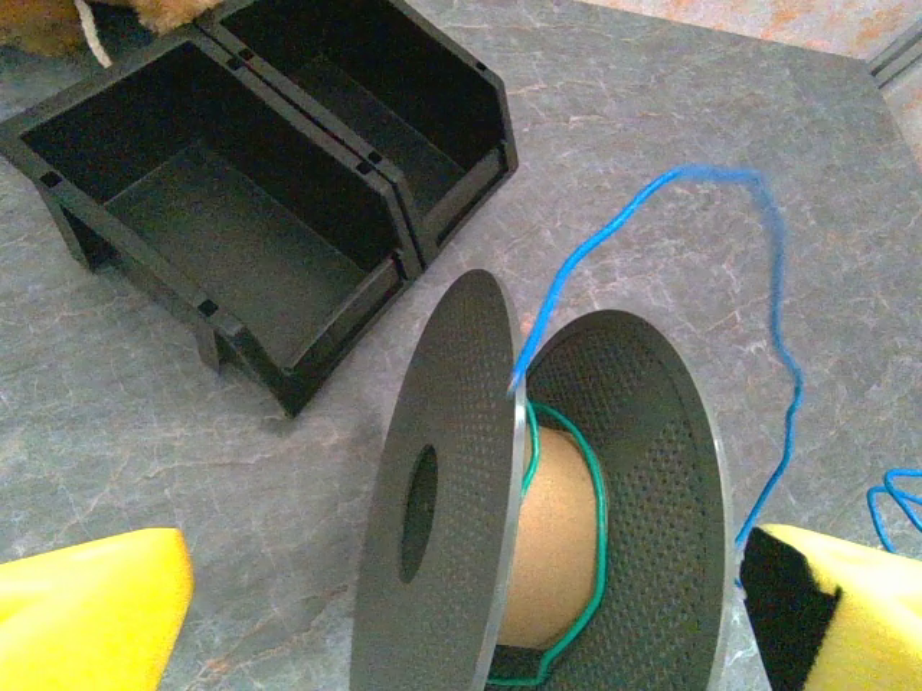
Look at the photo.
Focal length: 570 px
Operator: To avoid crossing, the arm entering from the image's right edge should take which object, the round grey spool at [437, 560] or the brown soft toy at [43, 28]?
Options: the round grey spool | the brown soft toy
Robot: the round grey spool
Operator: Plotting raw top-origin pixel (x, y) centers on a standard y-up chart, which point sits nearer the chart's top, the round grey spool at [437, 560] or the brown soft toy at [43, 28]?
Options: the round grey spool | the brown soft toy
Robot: the round grey spool
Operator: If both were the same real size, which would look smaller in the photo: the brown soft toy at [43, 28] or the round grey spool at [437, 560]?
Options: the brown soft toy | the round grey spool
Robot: the brown soft toy
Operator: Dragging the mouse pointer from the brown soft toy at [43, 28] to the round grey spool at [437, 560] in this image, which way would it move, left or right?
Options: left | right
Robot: right
